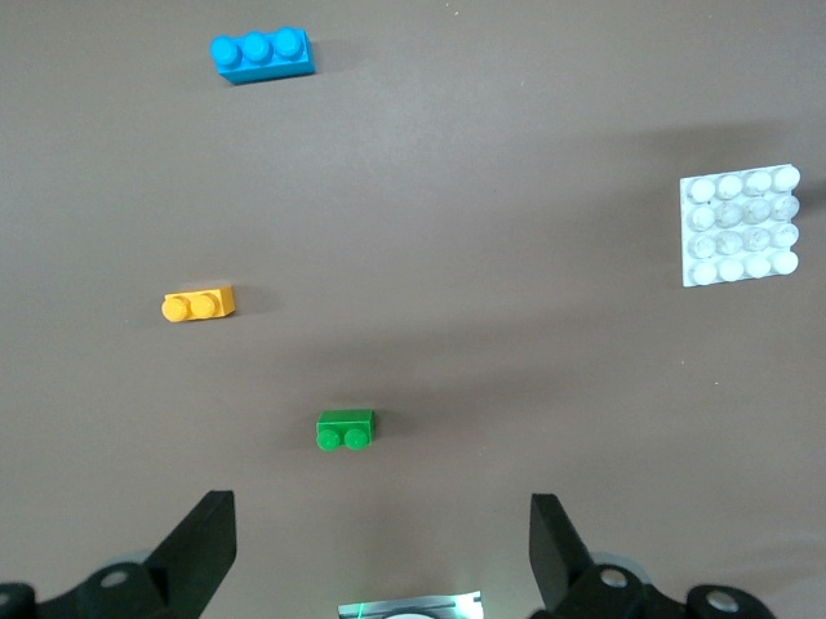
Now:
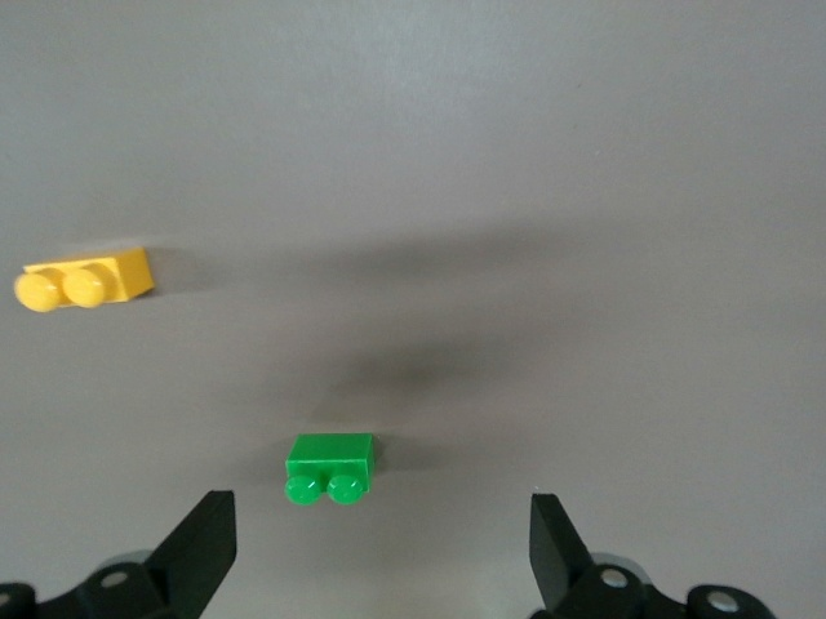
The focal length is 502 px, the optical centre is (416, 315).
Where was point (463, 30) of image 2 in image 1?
[428, 161]
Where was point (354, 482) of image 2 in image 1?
[362, 435]
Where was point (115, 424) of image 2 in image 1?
[199, 405]
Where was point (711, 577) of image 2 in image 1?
[611, 517]
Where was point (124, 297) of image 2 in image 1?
[223, 314]
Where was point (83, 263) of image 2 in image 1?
[201, 293]
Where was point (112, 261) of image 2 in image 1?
[218, 291]
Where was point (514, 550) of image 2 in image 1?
[471, 497]
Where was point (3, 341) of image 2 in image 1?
[133, 346]
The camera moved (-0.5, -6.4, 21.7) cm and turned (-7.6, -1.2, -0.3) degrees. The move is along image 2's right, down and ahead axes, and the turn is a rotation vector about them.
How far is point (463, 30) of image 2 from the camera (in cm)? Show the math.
Same point in image 1: (428, 161)
Lens distortion: small
Without the rotation = (428, 161) rotated by (7.6, 1.2, 0.3) degrees = (440, 85)
Shift in y = 85 - 30 = 55 px
Pixels from centre = 85 - 315 = -230 px
Depth = (focal length * move down - pixels from centre * move ahead) / shift = (502 * (-6.4) - (-230) * 21.7) / 55 = (-3212.8 - (-4991)) / 55 = 1778.2 / 55 = 32.3 cm
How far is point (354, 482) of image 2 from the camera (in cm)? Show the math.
Same point in image 1: (362, 435)
Lens distortion: small
Without the rotation = (362, 435) rotated by (7.6, 1.2, 0.3) degrees = (373, 366)
Shift in y = 366 - 482 = -116 px
Pixels from centre = 366 - 315 = 51 px
Depth = (focal length * move down - pixels from centre * move ahead) / shift = (502 * (-6.4) - 51 * 21.7) / (-116) = (-3212.8 - 1106.7) / (-116) = -4319.5 / (-116) = 37.2 cm
